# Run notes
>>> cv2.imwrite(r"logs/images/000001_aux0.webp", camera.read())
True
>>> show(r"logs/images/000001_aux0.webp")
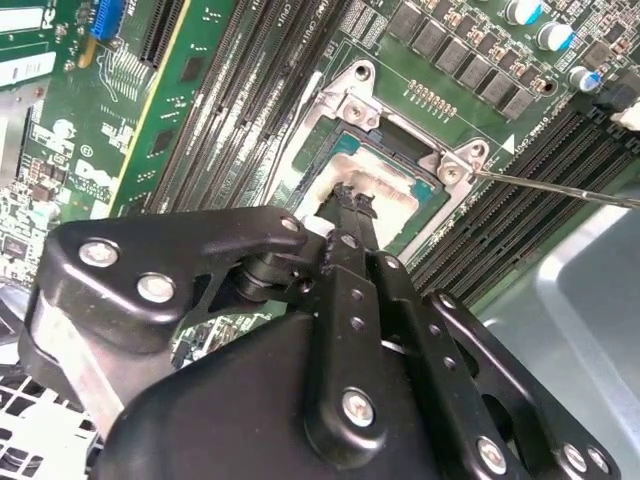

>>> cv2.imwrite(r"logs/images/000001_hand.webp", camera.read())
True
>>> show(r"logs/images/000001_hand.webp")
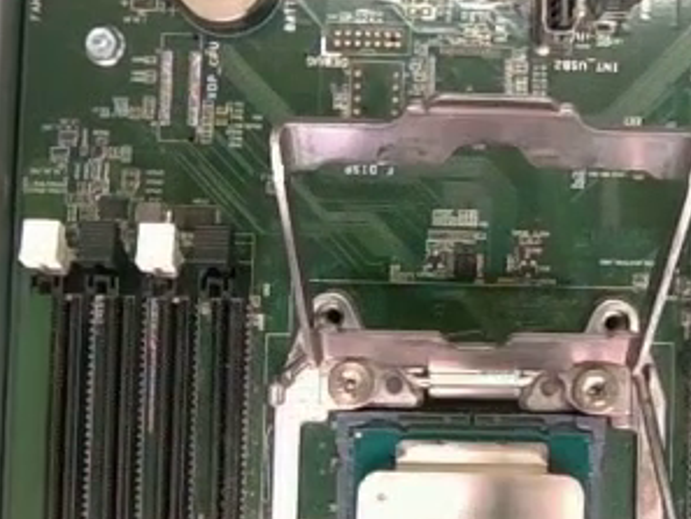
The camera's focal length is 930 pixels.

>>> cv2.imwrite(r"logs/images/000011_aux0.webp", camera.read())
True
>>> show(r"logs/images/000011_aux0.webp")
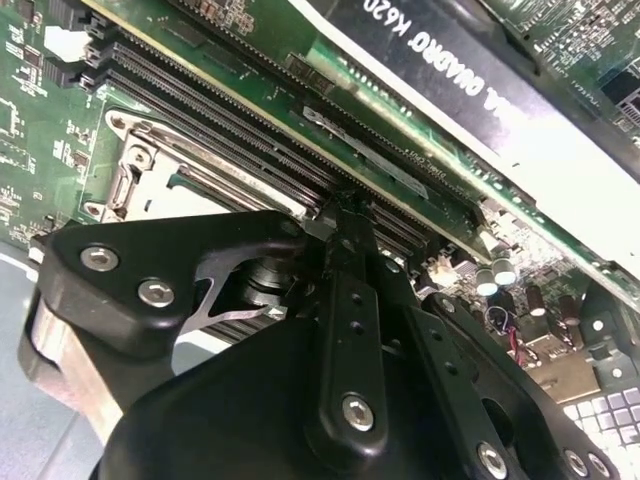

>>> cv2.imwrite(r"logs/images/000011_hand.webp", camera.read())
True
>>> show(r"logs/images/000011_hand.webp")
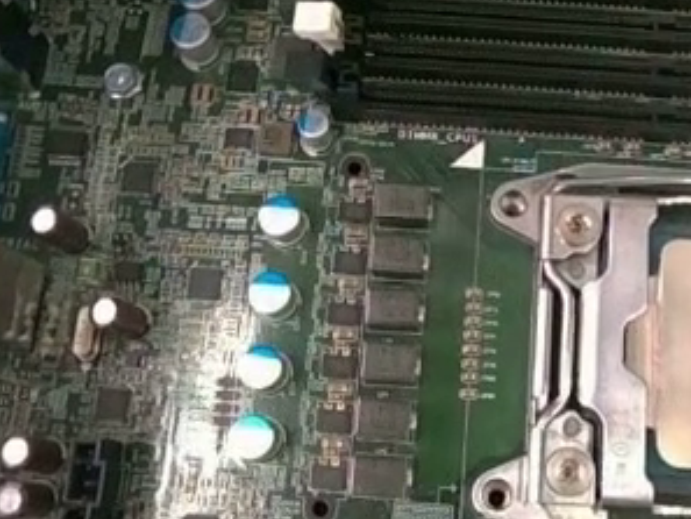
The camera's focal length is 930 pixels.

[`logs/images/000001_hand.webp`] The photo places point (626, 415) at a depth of 17.5 centimeters.
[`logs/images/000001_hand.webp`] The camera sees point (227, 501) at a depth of 18.3 centimeters.
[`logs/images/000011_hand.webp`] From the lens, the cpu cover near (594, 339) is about 16.8 centimeters away.
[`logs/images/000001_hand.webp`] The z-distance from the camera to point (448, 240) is 18.1 centimeters.
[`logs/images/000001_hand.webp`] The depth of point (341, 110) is 18.4 centimeters.
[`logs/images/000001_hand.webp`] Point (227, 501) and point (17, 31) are 10.1 centimeters apart.
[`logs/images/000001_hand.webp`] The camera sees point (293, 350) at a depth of 18.1 centimeters.
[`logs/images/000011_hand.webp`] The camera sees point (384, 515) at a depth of 17.0 centimeters.
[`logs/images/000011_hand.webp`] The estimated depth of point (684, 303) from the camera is 16.6 centimeters.
